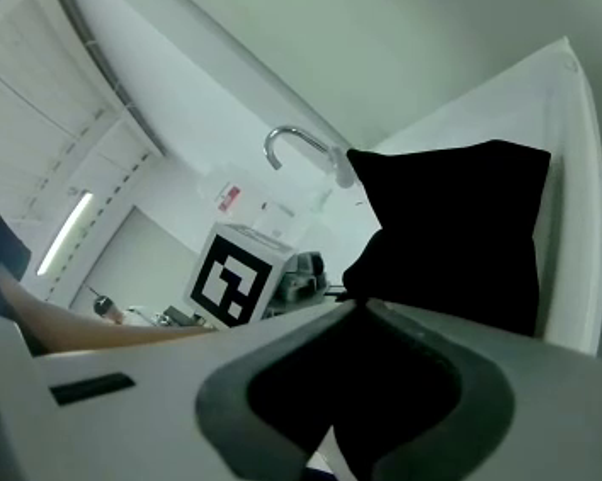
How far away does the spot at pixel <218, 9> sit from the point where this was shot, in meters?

Maybe 0.628 meters.

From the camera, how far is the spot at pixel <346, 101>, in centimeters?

The camera is 68.0 centimeters from the spot at pixel <346, 101>.

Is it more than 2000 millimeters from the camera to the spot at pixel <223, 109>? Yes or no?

no

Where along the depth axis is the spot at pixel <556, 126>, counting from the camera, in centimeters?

That's 16.5 centimeters.

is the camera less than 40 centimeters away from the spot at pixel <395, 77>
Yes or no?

no

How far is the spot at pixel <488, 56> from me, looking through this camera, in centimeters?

Roughly 30.2 centimeters from the viewpoint.

